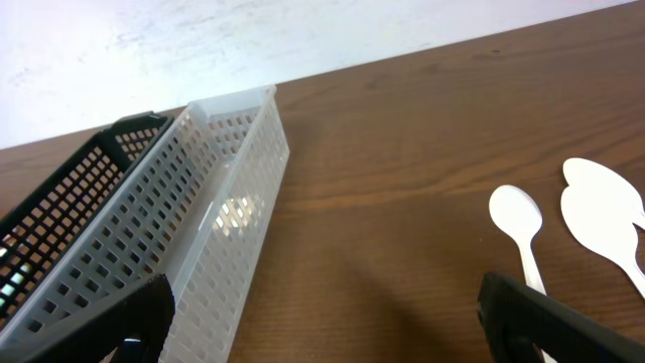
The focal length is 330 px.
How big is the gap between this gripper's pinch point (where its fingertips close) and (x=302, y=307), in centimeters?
17.6

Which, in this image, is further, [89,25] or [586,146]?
[89,25]

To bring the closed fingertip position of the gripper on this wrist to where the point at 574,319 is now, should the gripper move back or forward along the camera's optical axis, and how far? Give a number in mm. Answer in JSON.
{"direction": "back", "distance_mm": 29}

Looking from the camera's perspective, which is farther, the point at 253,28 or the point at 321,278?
the point at 253,28

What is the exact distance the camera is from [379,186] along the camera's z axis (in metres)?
0.335

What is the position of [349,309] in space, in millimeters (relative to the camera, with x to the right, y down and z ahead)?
(22, 97, 246)

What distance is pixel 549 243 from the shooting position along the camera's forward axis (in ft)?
0.796

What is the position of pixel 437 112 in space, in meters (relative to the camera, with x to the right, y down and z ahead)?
(0.147, -0.084, 0.404)

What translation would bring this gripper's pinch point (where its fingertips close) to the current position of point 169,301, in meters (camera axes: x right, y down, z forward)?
(-0.046, 0.003, 0.005)

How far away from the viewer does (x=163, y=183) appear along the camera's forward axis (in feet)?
1.120

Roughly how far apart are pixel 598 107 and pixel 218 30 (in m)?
0.538

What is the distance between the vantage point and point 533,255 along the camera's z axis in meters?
0.239

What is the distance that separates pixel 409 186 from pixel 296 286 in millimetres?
146

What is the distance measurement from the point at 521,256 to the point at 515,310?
0.198 m

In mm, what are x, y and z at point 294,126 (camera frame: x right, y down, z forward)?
(-36, -77, 471)

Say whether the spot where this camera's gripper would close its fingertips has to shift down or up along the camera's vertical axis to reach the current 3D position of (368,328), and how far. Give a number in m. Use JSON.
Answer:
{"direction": "down", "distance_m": 0.070}

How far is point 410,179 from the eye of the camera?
33.1cm

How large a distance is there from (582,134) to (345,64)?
37.1 centimetres

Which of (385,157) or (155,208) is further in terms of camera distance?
(385,157)

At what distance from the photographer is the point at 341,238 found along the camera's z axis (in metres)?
0.298

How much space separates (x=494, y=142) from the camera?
33.9 cm

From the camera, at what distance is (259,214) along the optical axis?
0.312 m

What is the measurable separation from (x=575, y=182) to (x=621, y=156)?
5.2cm

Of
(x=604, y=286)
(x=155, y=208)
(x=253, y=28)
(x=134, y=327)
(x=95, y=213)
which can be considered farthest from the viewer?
(x=253, y=28)

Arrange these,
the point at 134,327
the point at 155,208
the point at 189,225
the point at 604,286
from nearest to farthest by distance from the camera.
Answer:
the point at 134,327, the point at 604,286, the point at 155,208, the point at 189,225

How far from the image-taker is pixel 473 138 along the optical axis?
0.352 meters

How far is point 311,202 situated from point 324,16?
0.339m
